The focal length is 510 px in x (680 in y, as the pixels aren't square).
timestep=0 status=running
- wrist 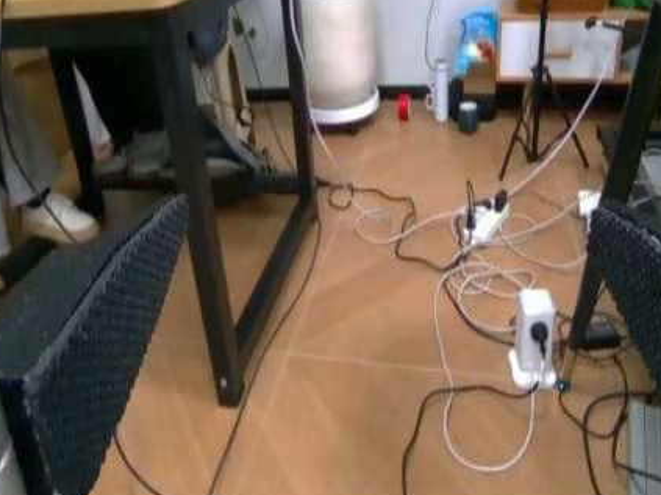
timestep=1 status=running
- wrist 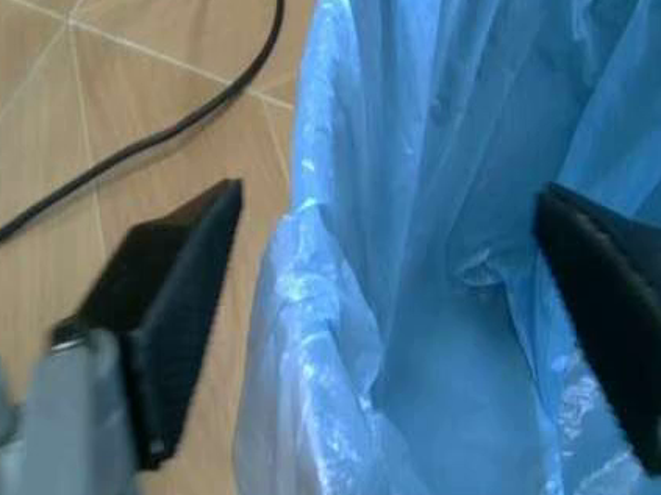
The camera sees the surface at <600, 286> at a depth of 0.10 m.
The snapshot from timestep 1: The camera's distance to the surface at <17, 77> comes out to 0.42 m.
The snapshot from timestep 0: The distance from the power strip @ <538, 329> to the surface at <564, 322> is 0.24 m.
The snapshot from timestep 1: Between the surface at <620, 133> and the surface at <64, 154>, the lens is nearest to the surface at <620, 133>.
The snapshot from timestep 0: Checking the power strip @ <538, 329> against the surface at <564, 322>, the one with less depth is the power strip @ <538, 329>.
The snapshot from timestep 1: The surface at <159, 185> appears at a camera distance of 0.38 m.
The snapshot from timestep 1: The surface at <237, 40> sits 0.42 m from the camera.
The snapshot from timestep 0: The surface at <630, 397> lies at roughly 1.11 m from the camera.
